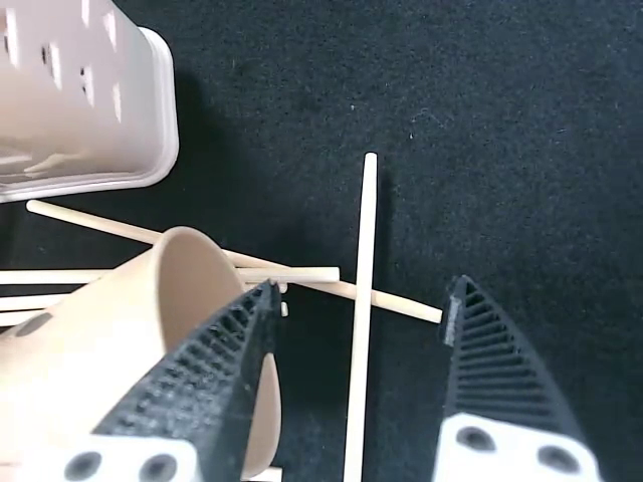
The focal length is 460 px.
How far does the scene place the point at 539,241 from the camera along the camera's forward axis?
6.90 inches

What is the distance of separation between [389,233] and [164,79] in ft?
0.378

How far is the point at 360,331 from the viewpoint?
170mm

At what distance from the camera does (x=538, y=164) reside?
183 millimetres

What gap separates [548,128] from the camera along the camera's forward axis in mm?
187

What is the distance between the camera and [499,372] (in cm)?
9.4

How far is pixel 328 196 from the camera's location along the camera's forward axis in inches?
7.58

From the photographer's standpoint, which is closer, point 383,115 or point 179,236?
point 179,236

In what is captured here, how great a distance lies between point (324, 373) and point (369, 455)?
32 mm

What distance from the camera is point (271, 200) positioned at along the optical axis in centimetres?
19.5

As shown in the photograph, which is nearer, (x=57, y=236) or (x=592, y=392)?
(x=592, y=392)

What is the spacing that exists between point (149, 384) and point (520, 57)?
0.634 feet

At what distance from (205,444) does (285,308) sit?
0.329ft

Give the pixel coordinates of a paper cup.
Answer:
(112,331)

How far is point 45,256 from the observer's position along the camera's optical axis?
0.665 ft

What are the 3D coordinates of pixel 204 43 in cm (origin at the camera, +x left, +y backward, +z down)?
(5.5, -22.4, -9.4)

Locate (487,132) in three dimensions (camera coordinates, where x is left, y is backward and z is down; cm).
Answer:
(-7.2, -19.1, -4.3)

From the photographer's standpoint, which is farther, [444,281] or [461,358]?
[444,281]
